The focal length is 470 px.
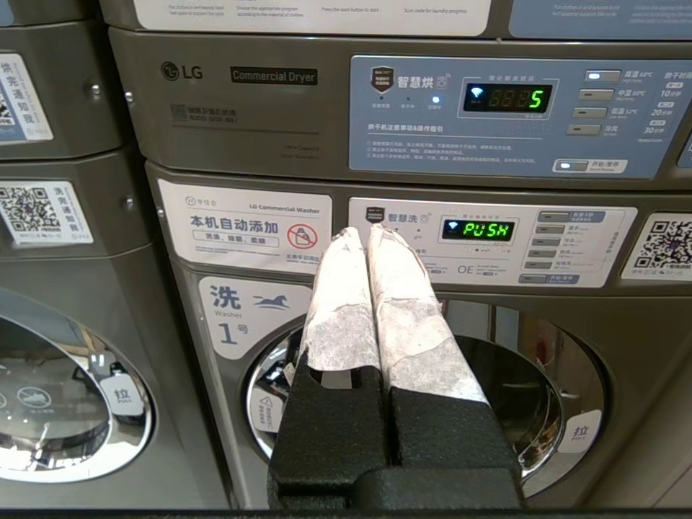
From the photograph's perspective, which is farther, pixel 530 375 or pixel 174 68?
pixel 530 375

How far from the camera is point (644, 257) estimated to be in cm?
52.9

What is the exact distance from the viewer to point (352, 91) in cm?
41.6

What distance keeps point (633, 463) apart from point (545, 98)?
710 mm

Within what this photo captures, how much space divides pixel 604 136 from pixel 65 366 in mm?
798

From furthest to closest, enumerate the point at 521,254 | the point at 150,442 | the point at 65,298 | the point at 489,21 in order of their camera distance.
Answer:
the point at 150,442 → the point at 65,298 → the point at 521,254 → the point at 489,21

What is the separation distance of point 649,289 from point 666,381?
0.743 feet

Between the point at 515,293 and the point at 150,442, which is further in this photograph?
the point at 150,442

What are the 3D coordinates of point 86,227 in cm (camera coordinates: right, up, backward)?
(-31.6, 3.9, -56.5)

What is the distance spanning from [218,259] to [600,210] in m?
0.42

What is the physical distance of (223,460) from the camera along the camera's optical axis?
0.98 metres

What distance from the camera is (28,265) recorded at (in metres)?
0.60

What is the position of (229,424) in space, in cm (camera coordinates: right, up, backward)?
(-19.7, -27.9, -79.4)

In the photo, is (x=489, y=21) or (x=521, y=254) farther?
(x=521, y=254)

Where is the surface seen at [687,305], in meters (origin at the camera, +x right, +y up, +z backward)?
(0.410, -0.055, -0.581)

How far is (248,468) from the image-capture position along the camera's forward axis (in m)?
0.87

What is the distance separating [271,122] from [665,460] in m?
0.80

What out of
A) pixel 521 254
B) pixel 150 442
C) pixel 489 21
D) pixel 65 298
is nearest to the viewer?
pixel 489 21

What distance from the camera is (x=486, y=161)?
17.70 inches

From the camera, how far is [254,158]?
0.47 meters

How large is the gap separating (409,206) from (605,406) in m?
0.47

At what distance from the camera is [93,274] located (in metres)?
0.61

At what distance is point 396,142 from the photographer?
1.452 ft
